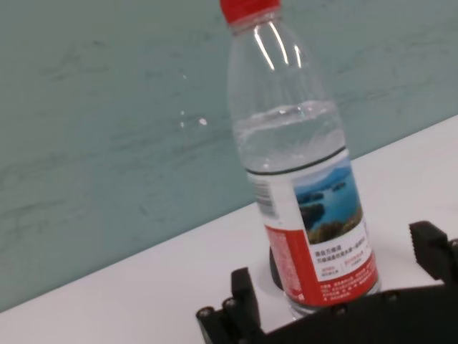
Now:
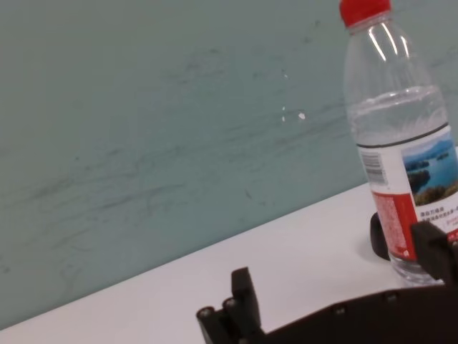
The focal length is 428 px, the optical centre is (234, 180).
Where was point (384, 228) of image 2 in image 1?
[278, 266]
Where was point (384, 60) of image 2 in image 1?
[272, 68]
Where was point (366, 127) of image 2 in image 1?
[252, 149]
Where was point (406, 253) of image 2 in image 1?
[301, 296]
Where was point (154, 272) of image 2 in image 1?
[23, 307]
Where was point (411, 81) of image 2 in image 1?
[304, 95]
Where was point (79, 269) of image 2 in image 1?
out of view
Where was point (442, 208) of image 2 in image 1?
[339, 247]
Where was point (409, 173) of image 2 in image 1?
[302, 206]
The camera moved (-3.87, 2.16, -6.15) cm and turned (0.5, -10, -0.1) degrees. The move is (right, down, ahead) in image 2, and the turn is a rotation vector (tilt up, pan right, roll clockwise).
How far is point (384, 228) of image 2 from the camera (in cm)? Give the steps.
Match in image 1: (278, 266)
Lens distortion: small
Without the rotation = (278, 266) rotated by (-0.5, 10, 0.1) degrees = (356, 273)
Shift in y = 273 - 228 = 45 px
Pixels from centre = 273 - 180 = 93 px
Depth = (focal length · move down - pixels from centre · move ahead) / shift = (428 · 2.16 - 93 · (-6.15)) / 45 = (924.48 - (-571.95)) / 45 = 1496.43 / 45 = 33.3 cm
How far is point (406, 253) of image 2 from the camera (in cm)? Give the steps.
Match in image 1: (301, 296)
Lens distortion: small
Without the rotation = (301, 296) rotated by (-0.5, 10, 0.1) degrees = (381, 305)
Shift in y = 305 - 253 = 52 px
Pixels from centre = 305 - 180 = 125 px
Depth = (focal length · move down - pixels from centre · move ahead) / shift = (428 · 2.16 - 125 · (-6.15)) / 52 = (924.48 - (-768.75)) / 52 = 1693.23 / 52 = 32.6 cm
